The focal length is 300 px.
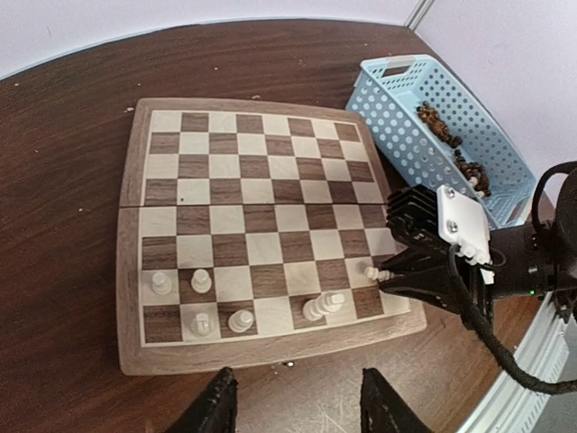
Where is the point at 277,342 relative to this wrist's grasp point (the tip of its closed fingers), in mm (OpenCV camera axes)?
(-17, 43, 144)

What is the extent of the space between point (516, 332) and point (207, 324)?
1.389ft

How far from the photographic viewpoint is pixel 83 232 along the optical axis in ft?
0.799

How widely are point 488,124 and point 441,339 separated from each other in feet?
1.174

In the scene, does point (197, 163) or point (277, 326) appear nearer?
point (277, 326)

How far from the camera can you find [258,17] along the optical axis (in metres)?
0.492

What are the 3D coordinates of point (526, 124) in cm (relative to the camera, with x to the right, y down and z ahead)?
(57.7, -25.4, 58.4)

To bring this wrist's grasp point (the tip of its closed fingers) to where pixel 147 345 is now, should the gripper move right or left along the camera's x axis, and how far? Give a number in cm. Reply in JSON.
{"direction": "left", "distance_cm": 11.7}

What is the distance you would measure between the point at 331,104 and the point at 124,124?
0.284 meters

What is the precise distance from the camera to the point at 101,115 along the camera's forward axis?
30.0cm

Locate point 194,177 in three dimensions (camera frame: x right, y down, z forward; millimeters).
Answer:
(-98, -46, 276)

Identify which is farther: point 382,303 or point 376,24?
point 376,24

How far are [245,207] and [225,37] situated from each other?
0.334 metres

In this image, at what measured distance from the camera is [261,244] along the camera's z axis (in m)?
0.269

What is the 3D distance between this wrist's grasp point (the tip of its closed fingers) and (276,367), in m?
0.175

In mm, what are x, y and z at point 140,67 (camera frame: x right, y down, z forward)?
(-221, -222, 349)

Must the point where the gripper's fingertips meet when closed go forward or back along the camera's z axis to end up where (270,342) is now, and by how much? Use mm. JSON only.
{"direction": "forward", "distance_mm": 142}

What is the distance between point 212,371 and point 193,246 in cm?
10.4

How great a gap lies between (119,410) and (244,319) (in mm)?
141

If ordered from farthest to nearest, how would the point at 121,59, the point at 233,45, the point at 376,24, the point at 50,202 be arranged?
the point at 376,24 > the point at 233,45 > the point at 121,59 > the point at 50,202

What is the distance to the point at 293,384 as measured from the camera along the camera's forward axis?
0.811 feet

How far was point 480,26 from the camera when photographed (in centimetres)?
57.3

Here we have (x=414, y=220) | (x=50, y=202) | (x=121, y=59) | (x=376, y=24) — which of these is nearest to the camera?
(x=414, y=220)

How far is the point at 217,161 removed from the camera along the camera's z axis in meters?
0.291

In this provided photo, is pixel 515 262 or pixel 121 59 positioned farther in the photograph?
pixel 121 59

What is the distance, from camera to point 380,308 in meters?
0.277

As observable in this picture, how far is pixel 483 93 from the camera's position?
655 millimetres
